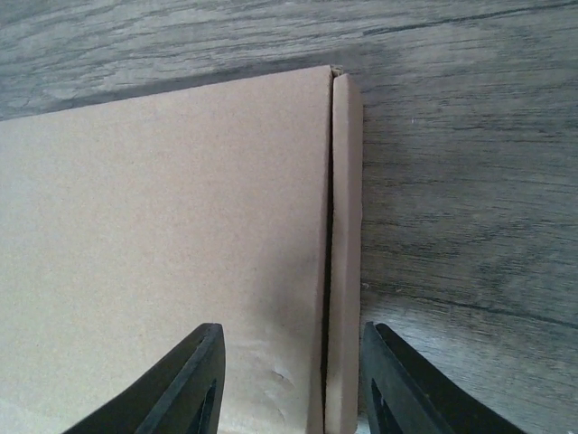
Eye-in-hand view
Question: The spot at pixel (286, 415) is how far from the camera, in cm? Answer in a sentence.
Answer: The depth of the spot at pixel (286, 415) is 11 cm.

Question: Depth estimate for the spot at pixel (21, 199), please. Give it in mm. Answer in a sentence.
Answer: Along the camera's viewing axis, the spot at pixel (21, 199) is 183 mm out.

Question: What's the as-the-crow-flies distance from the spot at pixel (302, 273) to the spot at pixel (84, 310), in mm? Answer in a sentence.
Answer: The direct distance between the spot at pixel (302, 273) and the spot at pixel (84, 310) works out to 107 mm.

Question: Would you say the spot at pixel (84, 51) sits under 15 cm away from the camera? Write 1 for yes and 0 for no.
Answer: 0

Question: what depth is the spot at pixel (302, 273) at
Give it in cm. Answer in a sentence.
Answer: From where the picture was taken, the spot at pixel (302, 273) is about 11 cm away.

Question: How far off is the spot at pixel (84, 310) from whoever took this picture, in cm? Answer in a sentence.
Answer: Along the camera's viewing axis, the spot at pixel (84, 310) is 16 cm out.

